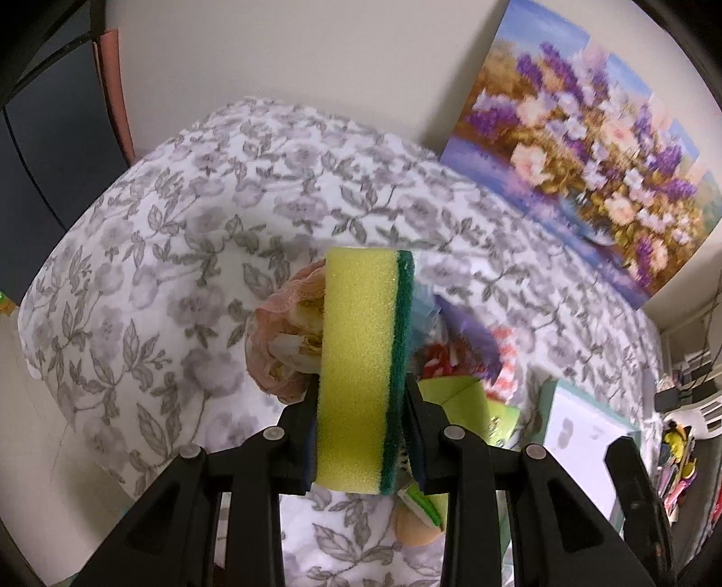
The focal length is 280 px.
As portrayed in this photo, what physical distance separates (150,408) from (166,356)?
0.195 feet

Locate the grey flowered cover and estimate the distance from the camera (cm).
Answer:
(181, 235), 29.6 cm

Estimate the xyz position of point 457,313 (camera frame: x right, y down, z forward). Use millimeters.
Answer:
(90, 3, 244)

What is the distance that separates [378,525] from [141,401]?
267mm

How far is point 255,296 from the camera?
0.283 metres

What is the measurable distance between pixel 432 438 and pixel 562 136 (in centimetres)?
51.6

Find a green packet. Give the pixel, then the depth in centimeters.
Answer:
[501, 418], 21.9 centimeters

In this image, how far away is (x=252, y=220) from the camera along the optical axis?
326 mm

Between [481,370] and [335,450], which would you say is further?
[481,370]

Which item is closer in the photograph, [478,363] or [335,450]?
[335,450]

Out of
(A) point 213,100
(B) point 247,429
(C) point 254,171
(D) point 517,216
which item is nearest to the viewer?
(B) point 247,429

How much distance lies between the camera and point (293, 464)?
0.068 metres

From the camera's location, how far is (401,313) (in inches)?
3.45

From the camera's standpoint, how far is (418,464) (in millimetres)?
72

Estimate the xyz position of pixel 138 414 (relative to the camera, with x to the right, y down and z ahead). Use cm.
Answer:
(-22.7, 10.7, 20.1)

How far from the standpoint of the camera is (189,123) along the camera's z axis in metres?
0.645

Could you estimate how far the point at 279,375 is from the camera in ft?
0.387

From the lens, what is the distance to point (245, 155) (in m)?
0.384

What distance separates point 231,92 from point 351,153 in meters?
0.470
